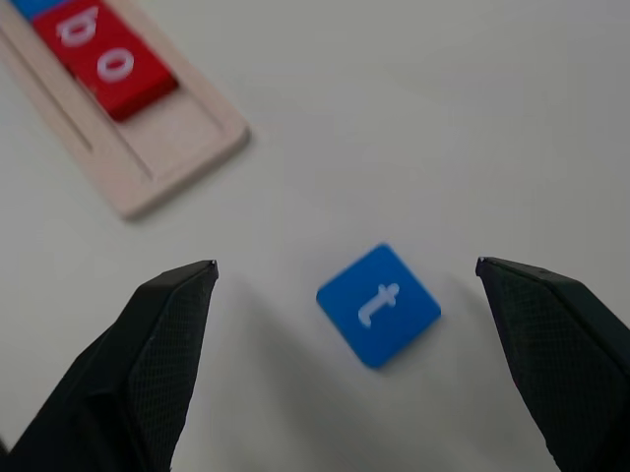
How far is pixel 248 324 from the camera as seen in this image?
4.96 inches

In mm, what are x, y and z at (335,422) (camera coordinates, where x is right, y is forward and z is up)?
(8, 117, -57)

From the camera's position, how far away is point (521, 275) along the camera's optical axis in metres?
0.084

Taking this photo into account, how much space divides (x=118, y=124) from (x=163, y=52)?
3.8cm

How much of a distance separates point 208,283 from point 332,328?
1.91 inches

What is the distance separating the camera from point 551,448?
0.073 metres

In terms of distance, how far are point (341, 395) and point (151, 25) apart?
0.557 feet

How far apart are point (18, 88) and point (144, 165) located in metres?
0.071

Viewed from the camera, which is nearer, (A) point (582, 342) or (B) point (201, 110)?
(A) point (582, 342)

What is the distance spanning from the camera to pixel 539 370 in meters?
0.076

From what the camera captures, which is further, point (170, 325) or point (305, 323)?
point (305, 323)

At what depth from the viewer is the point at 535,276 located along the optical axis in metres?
0.080

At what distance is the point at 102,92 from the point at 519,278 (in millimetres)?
155

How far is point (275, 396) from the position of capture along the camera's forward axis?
11.8 cm

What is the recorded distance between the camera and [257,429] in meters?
0.112

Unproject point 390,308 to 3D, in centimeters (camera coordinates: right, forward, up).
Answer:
(2.6, 12.4, -2.3)

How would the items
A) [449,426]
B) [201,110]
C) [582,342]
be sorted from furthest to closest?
1. [201,110]
2. [449,426]
3. [582,342]

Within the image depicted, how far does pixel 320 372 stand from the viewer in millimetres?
122

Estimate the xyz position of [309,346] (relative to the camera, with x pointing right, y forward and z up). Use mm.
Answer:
(0, 125, -36)

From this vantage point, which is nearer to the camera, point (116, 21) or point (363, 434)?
point (363, 434)

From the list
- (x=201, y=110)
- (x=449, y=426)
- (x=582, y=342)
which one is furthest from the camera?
(x=201, y=110)

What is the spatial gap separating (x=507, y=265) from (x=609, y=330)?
3.0 cm

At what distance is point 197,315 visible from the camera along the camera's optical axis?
8.8 centimetres
